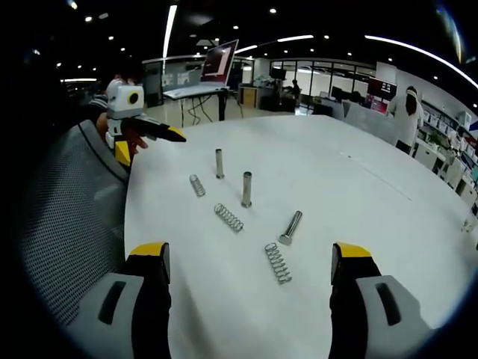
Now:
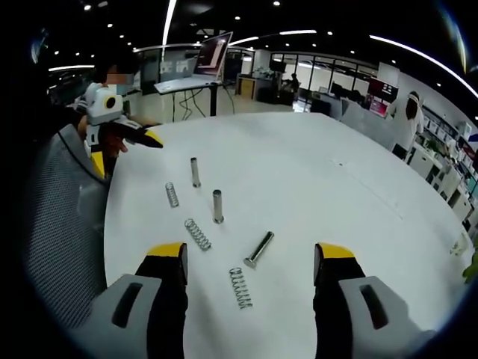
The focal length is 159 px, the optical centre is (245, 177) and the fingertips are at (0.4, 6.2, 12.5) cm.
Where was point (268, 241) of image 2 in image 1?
[298, 219]
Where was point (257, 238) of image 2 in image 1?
[287, 217]
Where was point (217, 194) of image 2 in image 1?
[248, 175]
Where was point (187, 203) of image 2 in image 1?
[212, 192]
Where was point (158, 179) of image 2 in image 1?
[180, 173]
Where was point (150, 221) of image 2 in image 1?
[176, 210]
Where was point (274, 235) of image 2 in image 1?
[302, 215]
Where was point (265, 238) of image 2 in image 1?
[295, 216]
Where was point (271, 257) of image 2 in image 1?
[302, 236]
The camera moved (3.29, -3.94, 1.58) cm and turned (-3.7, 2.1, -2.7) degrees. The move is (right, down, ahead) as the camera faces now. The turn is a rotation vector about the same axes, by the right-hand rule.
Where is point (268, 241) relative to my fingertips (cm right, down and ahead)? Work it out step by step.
In image 1: (298, 219)
Lens distortion: small
Without the rotation = (298, 219) rotated by (3.7, -2.1, 2.7) degrees = (289, 210)
Parallax in y = 210 − 241 = -31 px
Pixels from centre = 210 − 177 = 33 px
Depth = (focal length × move down − pixels from centre × move ahead) ÷ parallax = (159 × (-3.94) − 33 × 1.58) ÷ (-31) = (-626.46 − 52.14) ÷ (-31) = -678.6 ÷ (-31) = 21.9 cm
Right of the camera ≈ 3.3 cm
Down from the camera ≈ 9.4 cm
From the fingertips = (right, down, depth) − fingertips = (3.3, 9.4, 21.9) − (0.4, 6.2, 12.5) = (2.9, 3.2, 9.4) cm
Would the fingertips close on that exact spot? no
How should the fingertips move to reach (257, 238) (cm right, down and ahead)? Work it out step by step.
In image 1: (287, 217)
Lens distortion: small
Without the rotation = (287, 217) rotated by (3.7, -2.1, 2.7) degrees = (279, 208)
Parallax in y = 208 − 238 = -30 px
Pixels from centre = 208 − 177 = 31 px
Depth = (focal length × move down − pixels from centre × move ahead) ÷ parallax = (159 × (-3.94) − 31 × 1.58) ÷ (-30) = (-626.46 − 48.98) ÷ (-30) = -675.44 ÷ (-30) = 22.5 cm
Right of the camera ≈ 1.8 cm
Down from the camera ≈ 9.1 cm
From the fingertips = (right, down, depth) − fingertips = (1.8, 9.1, 22.5) − (0.4, 6.2, 12.5) = (1.4, 2.9, 10.0) cm
Would the fingertips close on that exact spot? no
